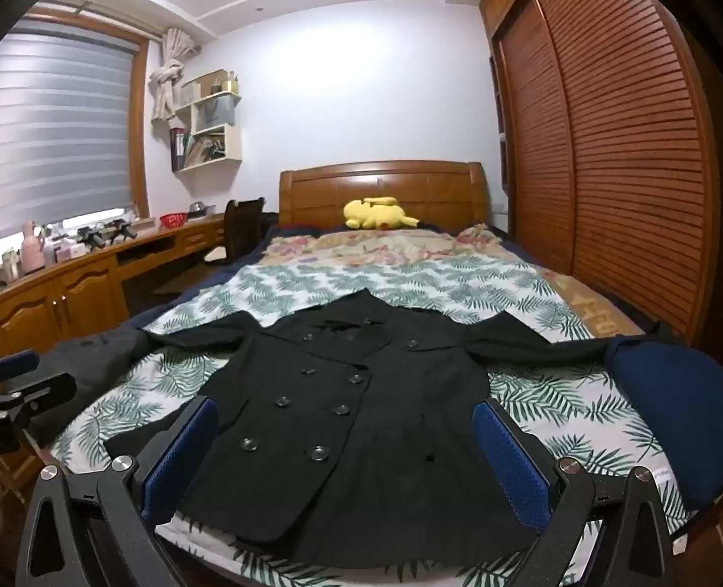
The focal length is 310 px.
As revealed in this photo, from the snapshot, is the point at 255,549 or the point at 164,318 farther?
the point at 164,318

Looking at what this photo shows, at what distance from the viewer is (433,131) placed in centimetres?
192.7

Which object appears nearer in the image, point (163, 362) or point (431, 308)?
point (163, 362)

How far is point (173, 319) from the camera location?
31.41 inches

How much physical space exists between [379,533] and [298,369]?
0.346 metres

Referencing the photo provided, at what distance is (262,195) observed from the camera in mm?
2214

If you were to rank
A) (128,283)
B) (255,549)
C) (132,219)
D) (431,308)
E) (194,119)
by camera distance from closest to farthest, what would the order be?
1. (255,549)
2. (431,308)
3. (128,283)
4. (132,219)
5. (194,119)

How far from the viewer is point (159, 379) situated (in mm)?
486

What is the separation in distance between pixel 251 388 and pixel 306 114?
84.98 inches

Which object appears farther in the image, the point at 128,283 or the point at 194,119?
the point at 194,119

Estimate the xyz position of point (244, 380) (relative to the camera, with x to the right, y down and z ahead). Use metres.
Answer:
(-0.195, 0.143, 0.469)

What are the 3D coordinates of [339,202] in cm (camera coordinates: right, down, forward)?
(-14.9, -63.0, 204.6)

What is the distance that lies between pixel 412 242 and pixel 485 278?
77.5 centimetres

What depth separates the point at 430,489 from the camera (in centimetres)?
25.4

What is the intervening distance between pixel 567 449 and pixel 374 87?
91.99 inches

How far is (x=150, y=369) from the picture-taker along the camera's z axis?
0.502 meters

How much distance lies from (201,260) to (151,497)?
2.154m

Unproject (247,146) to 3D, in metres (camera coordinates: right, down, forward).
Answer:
(-0.876, -1.179, 2.095)

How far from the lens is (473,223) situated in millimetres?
1936

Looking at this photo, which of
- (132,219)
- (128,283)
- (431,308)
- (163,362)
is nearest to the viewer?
(163,362)

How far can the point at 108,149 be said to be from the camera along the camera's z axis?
1331 millimetres

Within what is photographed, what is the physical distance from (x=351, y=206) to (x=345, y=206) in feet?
0.150

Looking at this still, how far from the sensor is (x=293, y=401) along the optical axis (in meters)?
0.424
